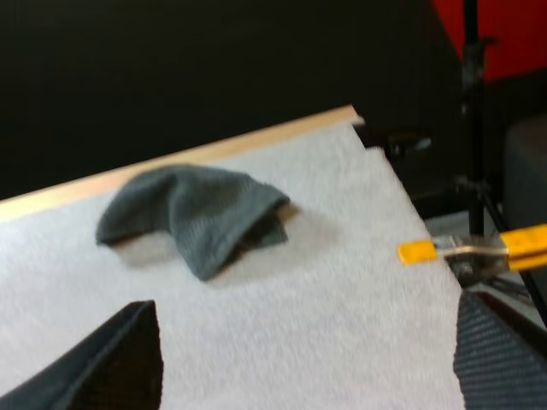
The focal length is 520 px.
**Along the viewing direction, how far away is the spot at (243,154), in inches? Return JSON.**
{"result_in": 28}

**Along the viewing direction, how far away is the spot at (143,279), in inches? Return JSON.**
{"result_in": 22}

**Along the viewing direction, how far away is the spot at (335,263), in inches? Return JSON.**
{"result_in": 19}

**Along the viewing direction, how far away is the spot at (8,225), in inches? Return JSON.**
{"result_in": 29}

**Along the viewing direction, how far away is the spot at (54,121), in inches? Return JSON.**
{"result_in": 41}

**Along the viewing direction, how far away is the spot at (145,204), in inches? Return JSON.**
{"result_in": 23}

